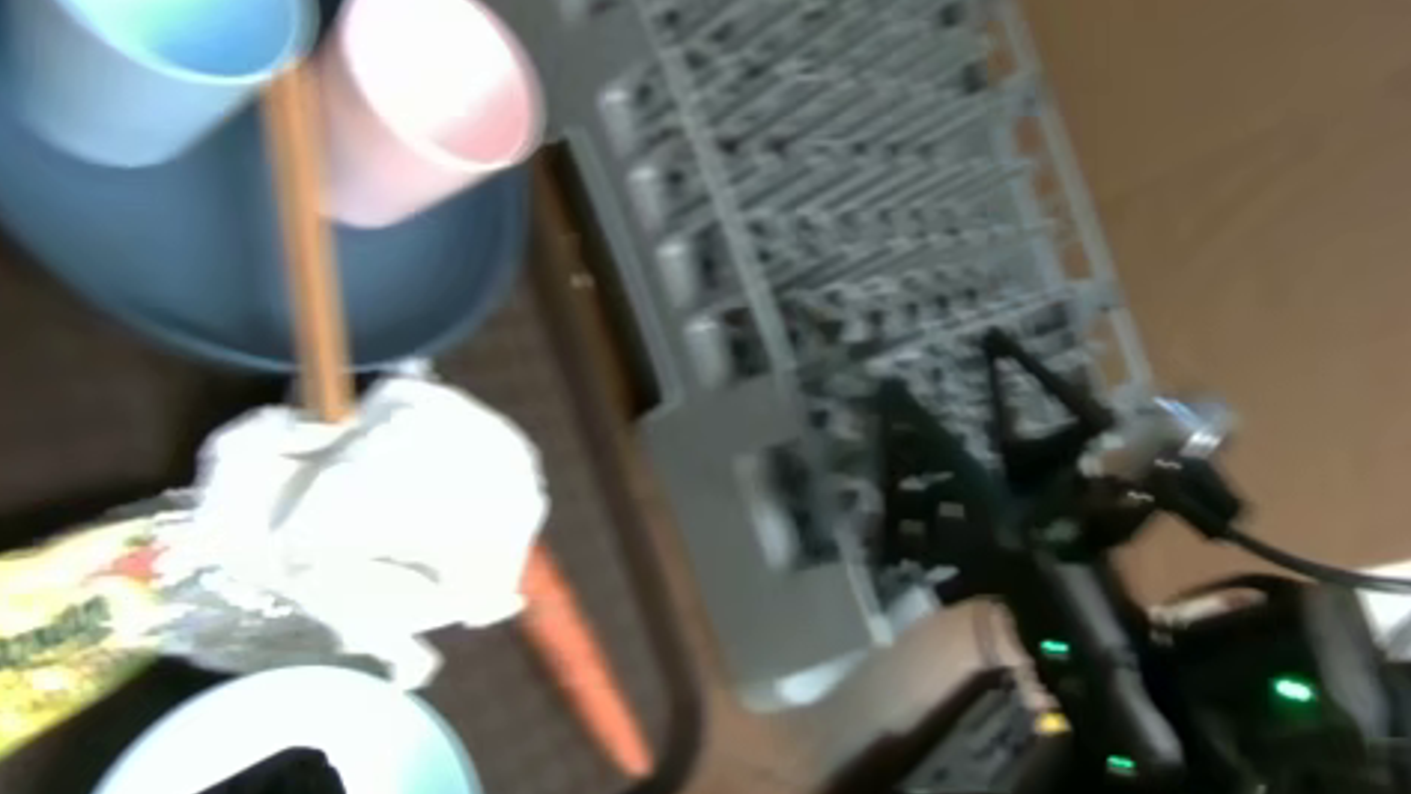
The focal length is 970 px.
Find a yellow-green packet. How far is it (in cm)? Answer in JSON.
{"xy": [16, 631], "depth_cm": 27.3}
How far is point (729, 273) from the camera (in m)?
0.458
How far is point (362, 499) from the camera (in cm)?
32.3
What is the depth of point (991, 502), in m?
0.385
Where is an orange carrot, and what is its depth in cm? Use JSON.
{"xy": [562, 631], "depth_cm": 41.0}
